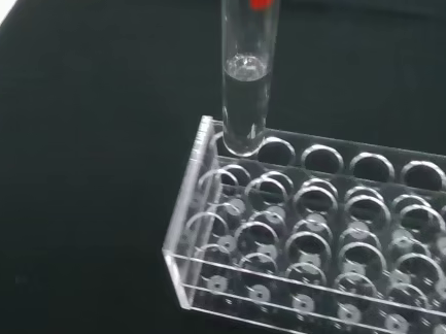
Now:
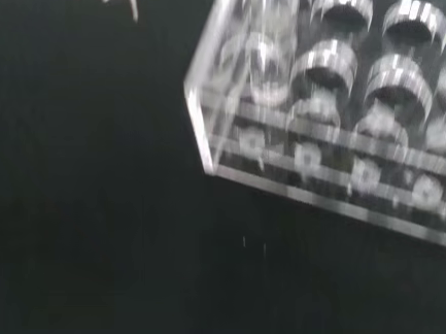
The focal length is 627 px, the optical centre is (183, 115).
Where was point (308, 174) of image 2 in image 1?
[261, 306]
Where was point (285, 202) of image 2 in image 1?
[245, 330]
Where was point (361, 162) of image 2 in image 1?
[297, 296]
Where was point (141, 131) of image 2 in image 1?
[129, 282]
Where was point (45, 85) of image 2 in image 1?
[50, 250]
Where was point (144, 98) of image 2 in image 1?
[130, 255]
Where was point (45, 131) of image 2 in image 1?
[52, 288]
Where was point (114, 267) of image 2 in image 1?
out of view
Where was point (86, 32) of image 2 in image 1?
[80, 205]
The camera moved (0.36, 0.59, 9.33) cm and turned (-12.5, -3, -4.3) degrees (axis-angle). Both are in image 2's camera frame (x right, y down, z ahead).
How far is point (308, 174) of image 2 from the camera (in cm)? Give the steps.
Match in image 1: (261, 306)
Lens distortion: small
Without the rotation = (261, 306) rotated by (12.5, 3, 4.3) degrees = (282, 171)
Shift in x = 282 - 308 = -26 px
Pixels from centre = 282 - 183 = 99 px
Depth = (focal length * move right - pixels from centre * move ahead) / shift = (627 * 0.36 - 99 * 9.33) / (-26) = (225.72 - 923.67) / (-26) = -697.95 / (-26) = 26.8 cm
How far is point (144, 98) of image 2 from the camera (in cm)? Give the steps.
Match in image 1: (130, 255)
Lens distortion: small
Without the rotation = (130, 255) rotated by (12.5, 3, 4.3) degrees = (159, 113)
Shift in x = 159 - 144 = 15 px
Pixels from centre = 159 - 183 = -24 px
Depth = (focal length * move right - pixels from centre * move ahead) / shift = (627 * 0.36 - (-24) * 9.33) / 15 = (225.72 - (-223.92)) / 15 = 449.64 / 15 = 30.0 cm
